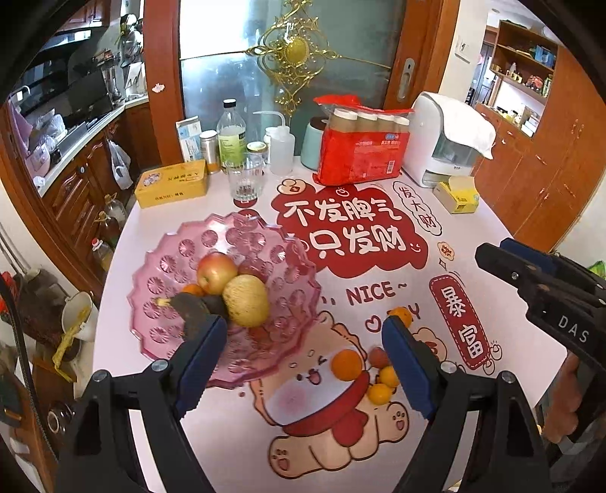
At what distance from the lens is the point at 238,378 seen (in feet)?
0.74

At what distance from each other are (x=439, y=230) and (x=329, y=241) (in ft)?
1.02

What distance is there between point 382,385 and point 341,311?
0.14m

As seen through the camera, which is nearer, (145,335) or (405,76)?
(145,335)

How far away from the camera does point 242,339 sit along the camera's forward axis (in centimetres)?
31.7

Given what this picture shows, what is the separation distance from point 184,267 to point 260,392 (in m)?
0.23

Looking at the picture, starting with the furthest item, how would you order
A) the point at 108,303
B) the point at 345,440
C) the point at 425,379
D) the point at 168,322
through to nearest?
the point at 108,303 → the point at 168,322 → the point at 345,440 → the point at 425,379

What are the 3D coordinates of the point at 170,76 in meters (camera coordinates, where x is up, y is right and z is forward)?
(0.454, -0.330, 0.382)

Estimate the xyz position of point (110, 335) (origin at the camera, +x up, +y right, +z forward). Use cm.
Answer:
(-13.4, -32.7, 28.2)

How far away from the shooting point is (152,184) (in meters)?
0.46

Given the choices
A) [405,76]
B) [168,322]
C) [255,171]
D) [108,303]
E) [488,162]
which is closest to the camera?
[168,322]

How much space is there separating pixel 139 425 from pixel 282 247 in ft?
1.20

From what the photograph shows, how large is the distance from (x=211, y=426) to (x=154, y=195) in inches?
19.41

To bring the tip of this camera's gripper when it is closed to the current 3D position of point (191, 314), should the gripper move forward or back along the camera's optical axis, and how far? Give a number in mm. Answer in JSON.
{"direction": "forward", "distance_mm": 118}

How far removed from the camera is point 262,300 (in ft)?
0.98

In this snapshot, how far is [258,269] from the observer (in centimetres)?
38.0

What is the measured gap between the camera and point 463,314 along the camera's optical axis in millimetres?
378

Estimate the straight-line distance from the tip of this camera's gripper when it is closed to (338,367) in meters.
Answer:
0.19

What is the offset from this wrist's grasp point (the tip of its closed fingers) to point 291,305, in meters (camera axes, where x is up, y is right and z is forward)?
(-0.033, -0.014, 0.193)

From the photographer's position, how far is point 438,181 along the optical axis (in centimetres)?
60.9

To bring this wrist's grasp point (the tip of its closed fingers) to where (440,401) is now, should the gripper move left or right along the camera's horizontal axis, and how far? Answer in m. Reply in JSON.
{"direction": "right", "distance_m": 0.047}

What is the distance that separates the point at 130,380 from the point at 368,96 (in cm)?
79.7

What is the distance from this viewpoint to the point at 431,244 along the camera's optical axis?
19.22 inches

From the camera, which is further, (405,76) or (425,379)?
(405,76)

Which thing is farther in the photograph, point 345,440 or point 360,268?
point 360,268

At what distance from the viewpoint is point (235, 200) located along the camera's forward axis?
50.9 centimetres

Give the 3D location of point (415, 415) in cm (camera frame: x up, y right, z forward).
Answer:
(-24.0, 17.2, 26.1)
